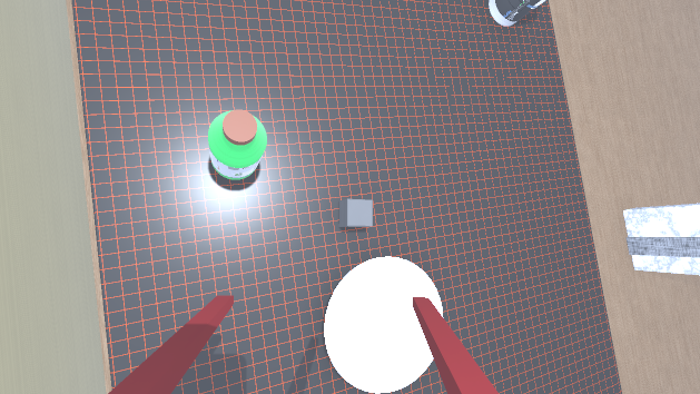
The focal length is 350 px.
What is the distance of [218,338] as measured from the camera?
408 mm

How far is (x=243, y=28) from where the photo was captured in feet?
1.506

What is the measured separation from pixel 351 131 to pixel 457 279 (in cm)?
27.7

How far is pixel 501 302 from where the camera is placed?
0.555 m

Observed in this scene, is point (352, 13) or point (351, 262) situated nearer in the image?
point (351, 262)

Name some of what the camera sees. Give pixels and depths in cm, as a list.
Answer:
- bottle (236,144): 31.9 cm
- cube (356,213): 44.8 cm
- plate (380,325): 47.6 cm

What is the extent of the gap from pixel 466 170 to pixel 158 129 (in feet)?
1.453

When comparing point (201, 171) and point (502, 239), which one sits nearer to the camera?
point (201, 171)

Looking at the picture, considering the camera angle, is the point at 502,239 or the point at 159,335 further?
the point at 502,239

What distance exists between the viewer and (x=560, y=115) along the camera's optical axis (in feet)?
2.124

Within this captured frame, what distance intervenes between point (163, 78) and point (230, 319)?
0.303 metres

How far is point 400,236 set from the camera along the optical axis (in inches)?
19.90

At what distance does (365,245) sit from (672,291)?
2137 millimetres

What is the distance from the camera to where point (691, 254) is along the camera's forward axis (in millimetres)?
1477

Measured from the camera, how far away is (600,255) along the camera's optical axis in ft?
5.373

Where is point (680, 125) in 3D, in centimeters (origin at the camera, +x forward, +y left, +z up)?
(197.2, -187.0, 40.6)

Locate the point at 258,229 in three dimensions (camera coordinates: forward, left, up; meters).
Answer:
(0.438, 0.115, -0.042)

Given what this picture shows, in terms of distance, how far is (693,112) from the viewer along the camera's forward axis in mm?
2031
